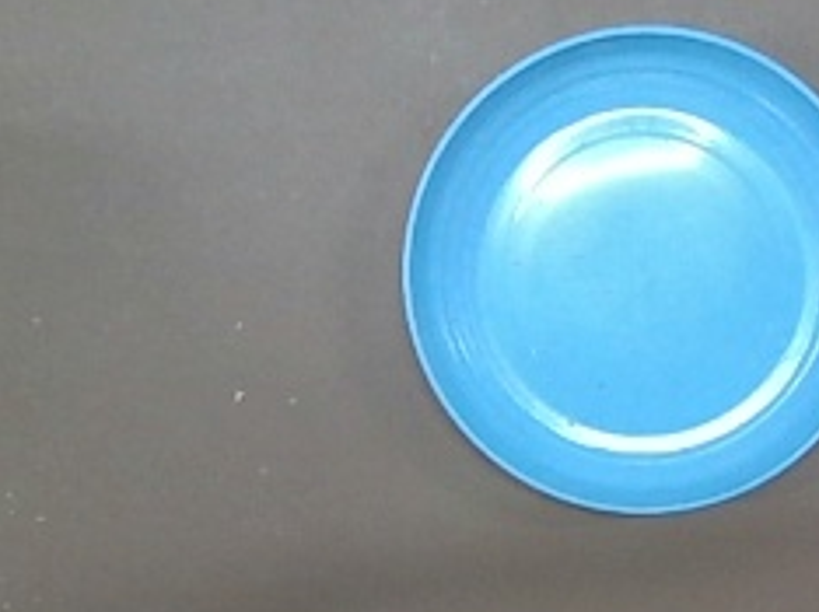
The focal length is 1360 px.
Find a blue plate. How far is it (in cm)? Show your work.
Location: (645, 260)
Opposite edges: (474, 442), (818, 98)
Apparent size = √((818 - 474)² + (442 - 98)²) = 486 px
Actual size ≈ 19.9 cm
Distance = focal length × actual size / apparent size = 1360 × 19.9 / 486 = 55.7 cm
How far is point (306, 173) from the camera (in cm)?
57.0
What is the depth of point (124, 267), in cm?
57.4
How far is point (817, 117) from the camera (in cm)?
54.9
